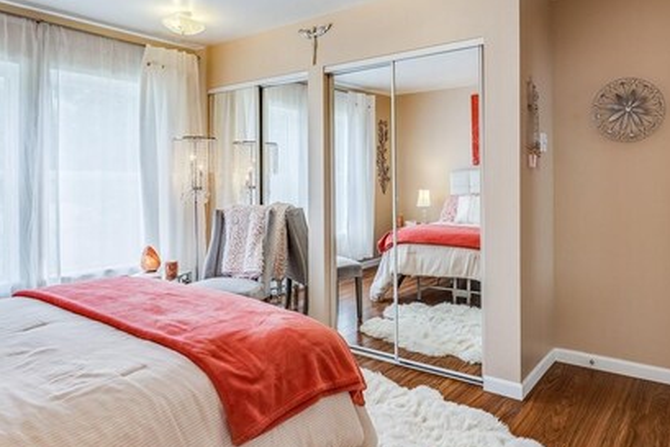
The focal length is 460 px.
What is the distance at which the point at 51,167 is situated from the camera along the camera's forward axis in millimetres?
3396

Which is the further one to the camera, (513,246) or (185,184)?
(185,184)

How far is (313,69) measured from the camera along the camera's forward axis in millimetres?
3618

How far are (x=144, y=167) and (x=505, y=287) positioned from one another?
3010 millimetres

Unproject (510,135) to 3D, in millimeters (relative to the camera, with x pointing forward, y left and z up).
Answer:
(2747, -1053, 536)

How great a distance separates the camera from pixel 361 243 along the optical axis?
372 centimetres

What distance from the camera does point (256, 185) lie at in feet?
13.6

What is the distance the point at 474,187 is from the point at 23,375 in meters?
2.58

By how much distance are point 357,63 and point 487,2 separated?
3.26 ft

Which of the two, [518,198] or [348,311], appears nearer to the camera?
[518,198]

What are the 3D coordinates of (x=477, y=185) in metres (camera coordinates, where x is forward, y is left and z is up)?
(3.05, -0.94, 0.26)

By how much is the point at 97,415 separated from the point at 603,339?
3.17m

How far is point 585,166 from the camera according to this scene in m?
3.21

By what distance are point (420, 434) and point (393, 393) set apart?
449mm

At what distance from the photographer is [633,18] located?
2.94 metres

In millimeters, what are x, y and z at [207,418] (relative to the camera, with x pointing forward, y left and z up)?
(1398, 370, -562)

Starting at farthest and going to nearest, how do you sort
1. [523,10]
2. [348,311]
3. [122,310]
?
[348,311] → [523,10] → [122,310]

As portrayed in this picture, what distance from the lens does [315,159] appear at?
3.68m

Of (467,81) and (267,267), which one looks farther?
(267,267)

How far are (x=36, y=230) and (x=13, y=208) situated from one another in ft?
0.68

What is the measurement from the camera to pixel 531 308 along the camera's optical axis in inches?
117

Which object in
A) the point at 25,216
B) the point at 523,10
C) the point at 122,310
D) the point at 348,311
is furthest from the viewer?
the point at 348,311

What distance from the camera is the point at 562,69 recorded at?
324 centimetres
